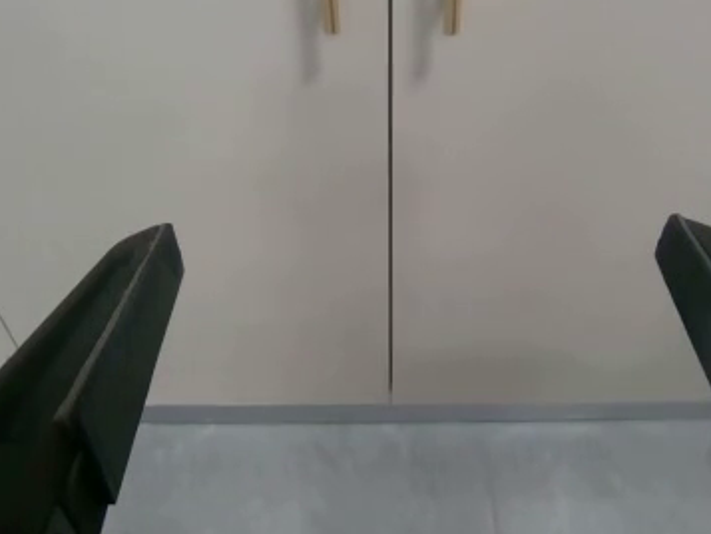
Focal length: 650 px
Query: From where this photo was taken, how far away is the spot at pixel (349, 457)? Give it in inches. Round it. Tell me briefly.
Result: Somewhere near 30 in.
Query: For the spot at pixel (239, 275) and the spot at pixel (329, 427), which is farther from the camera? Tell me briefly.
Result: Farther: the spot at pixel (329, 427)
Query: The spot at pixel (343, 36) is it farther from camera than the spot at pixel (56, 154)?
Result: no
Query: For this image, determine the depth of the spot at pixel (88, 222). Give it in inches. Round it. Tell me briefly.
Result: About 21 in from the camera.
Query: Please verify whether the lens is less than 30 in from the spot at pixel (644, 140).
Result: yes
